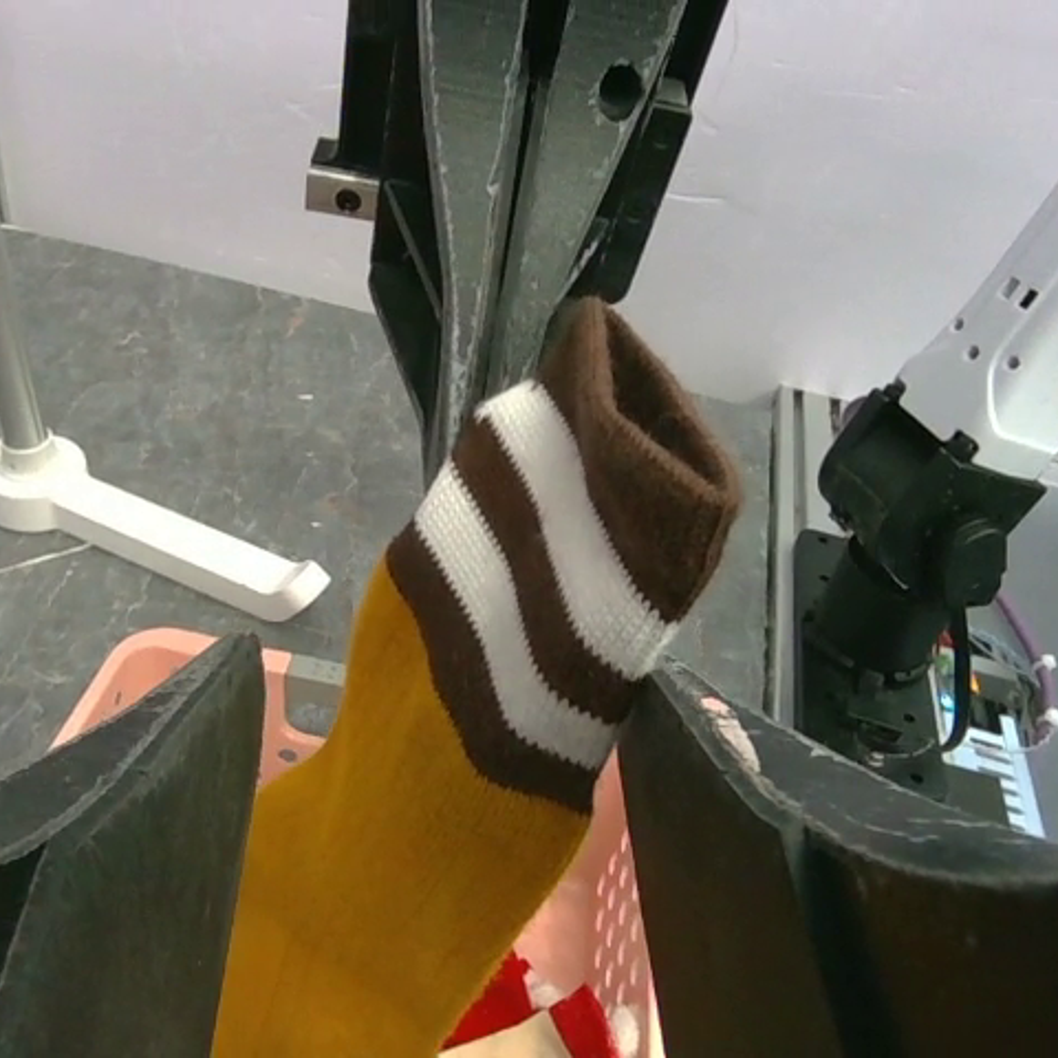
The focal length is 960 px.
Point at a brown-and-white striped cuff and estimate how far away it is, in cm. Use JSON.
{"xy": [554, 556], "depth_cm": 12.2}
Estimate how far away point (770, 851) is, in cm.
7.6
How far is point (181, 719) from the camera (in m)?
0.105
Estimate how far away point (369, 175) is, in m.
0.213
